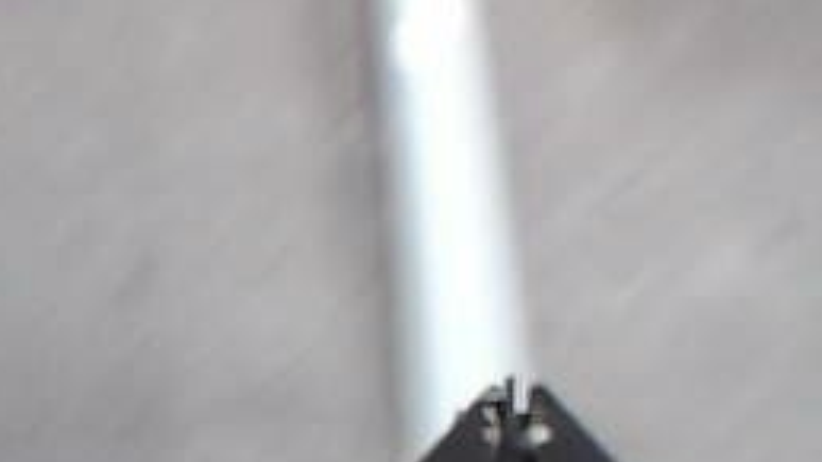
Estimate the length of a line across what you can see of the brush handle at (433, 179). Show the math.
Real span ~ 2.7 cm
Edges: (388, 183), (502, 173)
Span in the image = sqrt((502 - 388)**2 + (183 - 173)**2) = 114 px
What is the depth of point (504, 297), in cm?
30.6
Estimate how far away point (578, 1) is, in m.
0.389
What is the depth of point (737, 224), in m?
0.340
